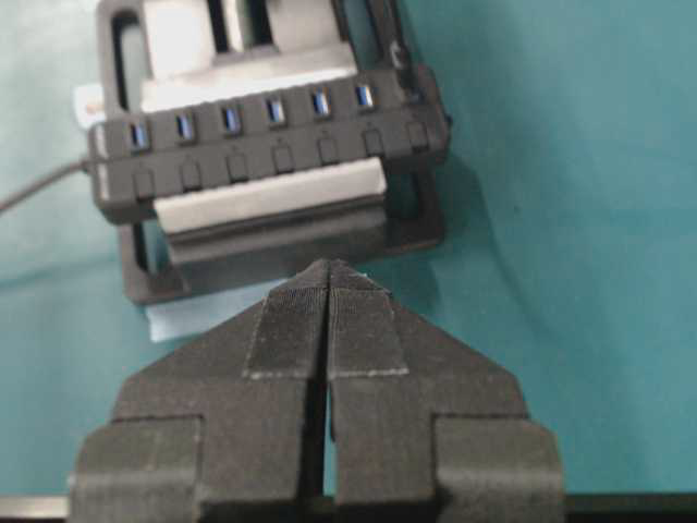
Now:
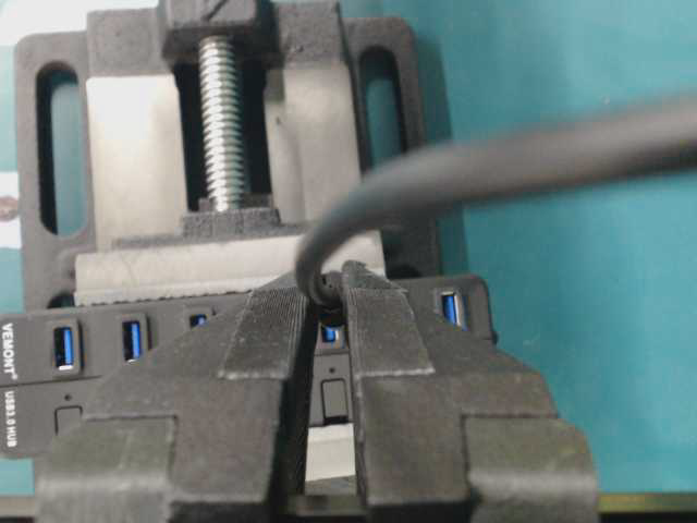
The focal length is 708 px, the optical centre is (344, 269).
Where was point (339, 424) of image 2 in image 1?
[334, 169]
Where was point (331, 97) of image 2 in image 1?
out of view
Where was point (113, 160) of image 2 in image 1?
[165, 46]
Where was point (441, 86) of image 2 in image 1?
out of view
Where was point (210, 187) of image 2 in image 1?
[232, 43]
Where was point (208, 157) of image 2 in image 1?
[229, 26]
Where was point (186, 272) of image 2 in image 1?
[218, 86]
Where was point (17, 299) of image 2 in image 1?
hidden
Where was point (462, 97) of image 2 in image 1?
out of view
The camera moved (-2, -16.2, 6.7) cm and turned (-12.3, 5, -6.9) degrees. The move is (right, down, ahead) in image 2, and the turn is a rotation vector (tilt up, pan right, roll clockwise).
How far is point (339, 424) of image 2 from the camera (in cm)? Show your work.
Same point in image 1: (334, 169)
Lens distortion: small
Corrected for the turn = (334, 169) rotated by (12.3, -5, 6.9) degrees = (292, 2)
Shift in y = 2 − 424 = -422 px
Pixels from centre = 2 − 269 = -267 px
Depth = (focal length × move down − pixels from centre × move ahead) / shift = (708 × (-16.2) − (-267) × 6.7) / (-422) = (-11469.6 − (-1788.9)) / (-422) = -9680.7 / (-422) = 22.9 cm
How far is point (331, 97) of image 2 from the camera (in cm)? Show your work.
Same point in image 1: out of view, so can't triangulate
Depth by eye ≈ 26.9 cm
